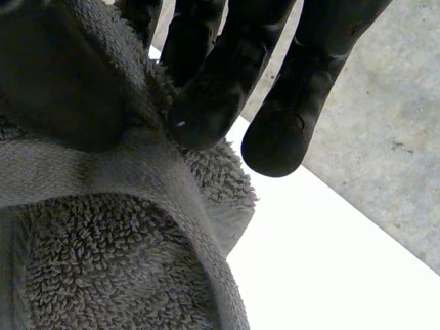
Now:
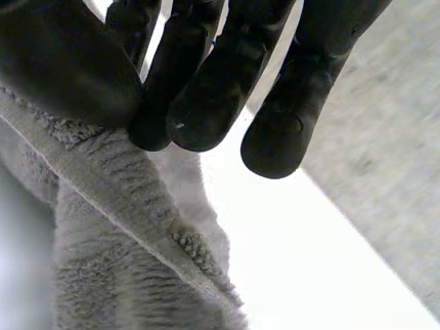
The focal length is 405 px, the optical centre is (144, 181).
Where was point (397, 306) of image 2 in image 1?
[317, 197]
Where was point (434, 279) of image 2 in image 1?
[344, 169]
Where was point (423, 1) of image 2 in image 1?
out of view
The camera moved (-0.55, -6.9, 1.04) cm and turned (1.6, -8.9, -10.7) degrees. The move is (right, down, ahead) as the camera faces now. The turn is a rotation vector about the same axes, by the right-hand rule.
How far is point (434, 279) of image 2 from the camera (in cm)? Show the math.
Match in image 1: (344, 169)
Lens distortion: small
Without the rotation = (344, 169) rotated by (-1.6, 8.9, 10.7) degrees = (427, 227)
Shift in y = 227 - 279 = -52 px
Pixels from centre = 227 - 181 = 46 px
Depth = (focal length * move down - pixels from centre * move ahead) / shift = (405 * (-6.9) - 46 * 1.04) / (-52) = (-2794.5 - 47.84) / (-52) = -2842.34 / (-52) = 54.7 cm
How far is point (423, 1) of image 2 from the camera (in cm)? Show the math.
Match in image 1: out of view, so can't triangulate
Depth: about 51.1 cm
